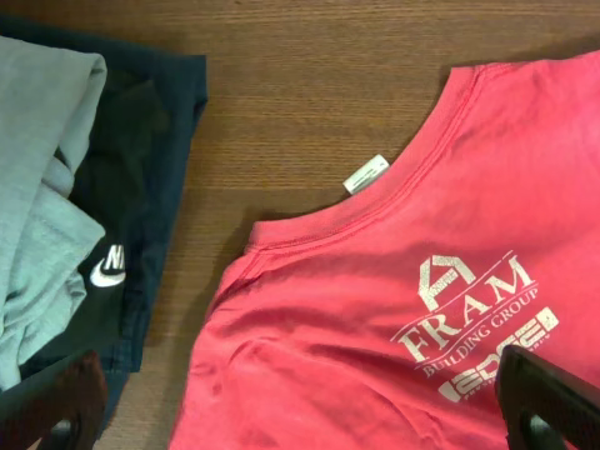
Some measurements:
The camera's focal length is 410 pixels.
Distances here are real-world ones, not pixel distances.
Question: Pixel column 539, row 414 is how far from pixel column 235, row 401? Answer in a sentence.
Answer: A string stretched from pixel column 235, row 401 to pixel column 539, row 414 would measure 23.1 centimeters.

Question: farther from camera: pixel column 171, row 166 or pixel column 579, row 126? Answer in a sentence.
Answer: Of the two, pixel column 171, row 166 and pixel column 579, row 126, the farther is pixel column 579, row 126.

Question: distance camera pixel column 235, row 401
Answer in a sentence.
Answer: Pixel column 235, row 401 appears at a camera distance of 27.5 centimeters.

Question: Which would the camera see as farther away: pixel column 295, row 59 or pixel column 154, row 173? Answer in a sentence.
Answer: Of pixel column 295, row 59 and pixel column 154, row 173, the one with the larger depth is pixel column 295, row 59.

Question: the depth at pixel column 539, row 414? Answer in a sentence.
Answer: Pixel column 539, row 414 has a depth from the camera of 7.9 centimeters.

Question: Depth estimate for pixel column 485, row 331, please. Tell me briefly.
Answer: The scene depth at pixel column 485, row 331 is 27.9 centimeters.

